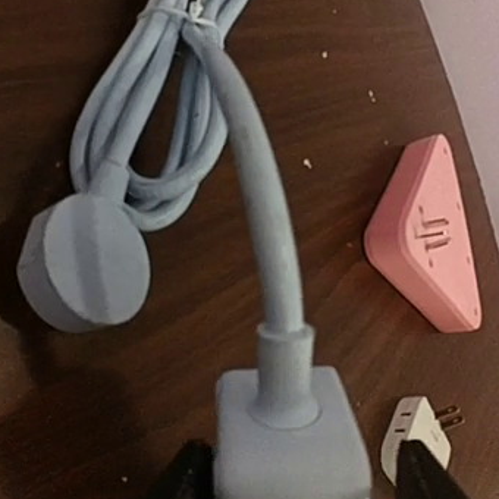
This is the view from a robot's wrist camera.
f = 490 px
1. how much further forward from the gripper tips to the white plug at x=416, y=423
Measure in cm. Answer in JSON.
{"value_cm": 13.6}
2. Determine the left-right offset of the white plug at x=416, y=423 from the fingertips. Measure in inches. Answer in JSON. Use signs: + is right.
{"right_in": 2.7}
